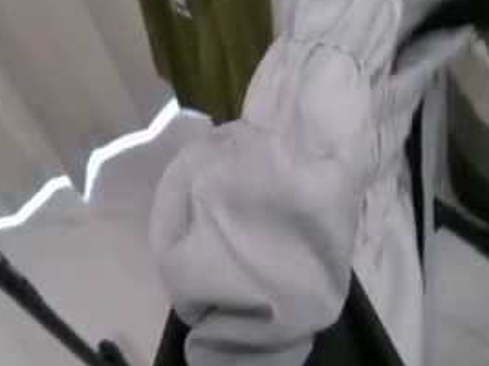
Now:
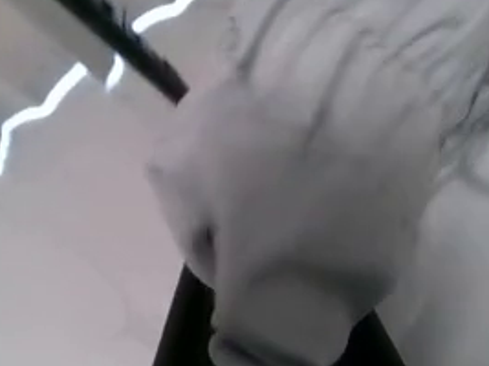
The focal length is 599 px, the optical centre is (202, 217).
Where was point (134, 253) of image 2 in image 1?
out of view
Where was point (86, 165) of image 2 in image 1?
out of view
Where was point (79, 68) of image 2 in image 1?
out of view
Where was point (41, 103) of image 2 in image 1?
out of view
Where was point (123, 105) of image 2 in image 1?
out of view
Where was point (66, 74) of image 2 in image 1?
out of view
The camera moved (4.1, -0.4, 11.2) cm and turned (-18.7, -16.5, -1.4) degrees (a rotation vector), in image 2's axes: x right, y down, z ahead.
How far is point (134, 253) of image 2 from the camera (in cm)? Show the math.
In image 1: out of view, so can't triangulate
Estimated depth ≈ 125.0 cm
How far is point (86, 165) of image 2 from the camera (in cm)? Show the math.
In image 1: out of view, so can't triangulate
Estimated depth ≈ 138.1 cm
